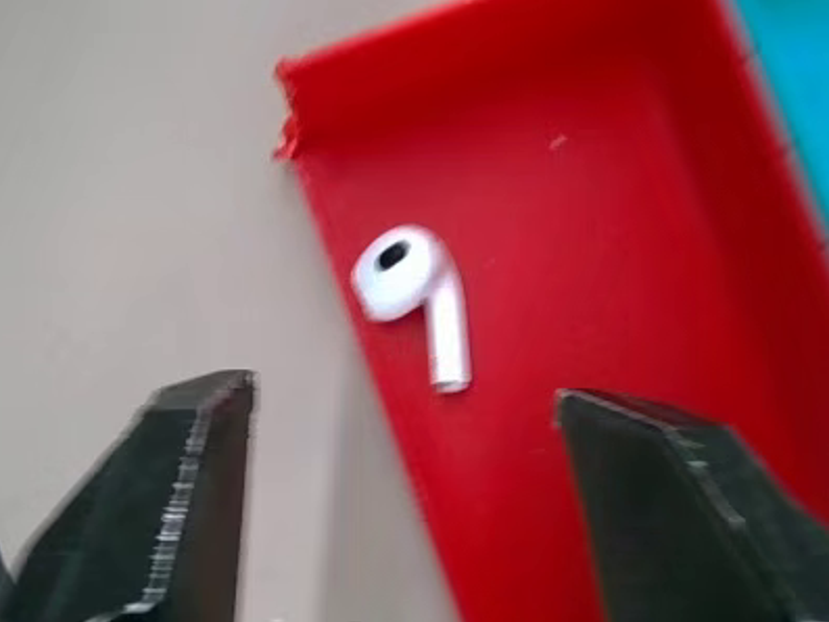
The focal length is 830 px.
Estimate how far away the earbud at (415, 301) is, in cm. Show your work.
True size ≈ 3.2 cm
Opposite edges: (382, 235), (460, 389)
Size in pixels = √((460 - 382)² + (389 - 235)²) = 173 px
Distance = focal length · true size / size in pixels = 830 · 3.2 / 173 = 15.4 cm
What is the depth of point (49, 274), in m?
0.158
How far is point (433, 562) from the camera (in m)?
0.149
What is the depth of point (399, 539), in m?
0.149
